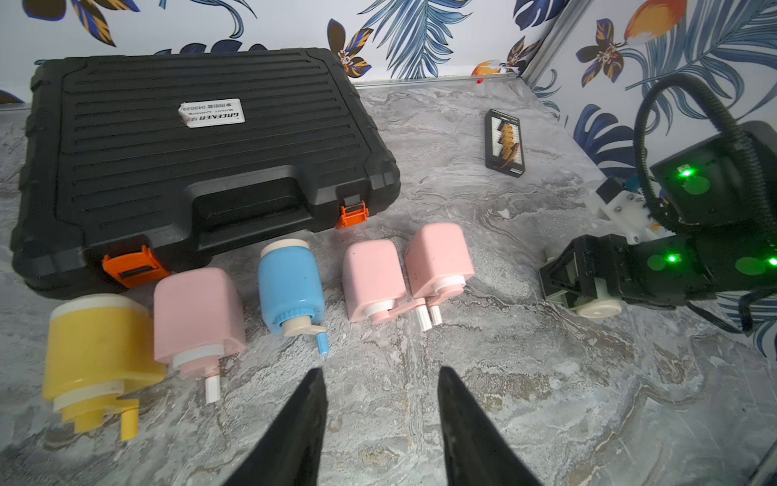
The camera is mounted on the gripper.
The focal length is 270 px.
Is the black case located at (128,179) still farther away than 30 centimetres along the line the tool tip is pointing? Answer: no
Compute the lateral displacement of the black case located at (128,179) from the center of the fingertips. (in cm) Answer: 24.5 centimetres left
